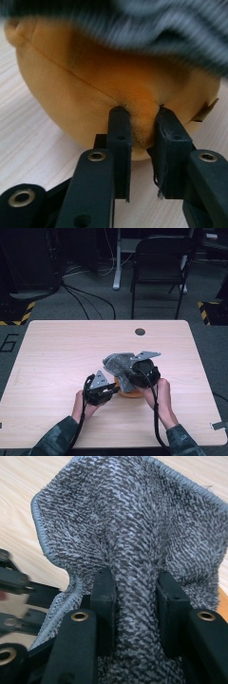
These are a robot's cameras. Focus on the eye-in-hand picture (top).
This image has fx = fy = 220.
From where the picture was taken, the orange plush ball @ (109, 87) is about 10 centimeters away.
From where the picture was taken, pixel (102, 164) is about 7 centimeters away.
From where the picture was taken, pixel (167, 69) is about 11 centimeters away.
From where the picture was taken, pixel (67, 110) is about 13 centimeters away.
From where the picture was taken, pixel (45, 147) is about 18 centimeters away.
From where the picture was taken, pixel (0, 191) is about 15 centimeters away.
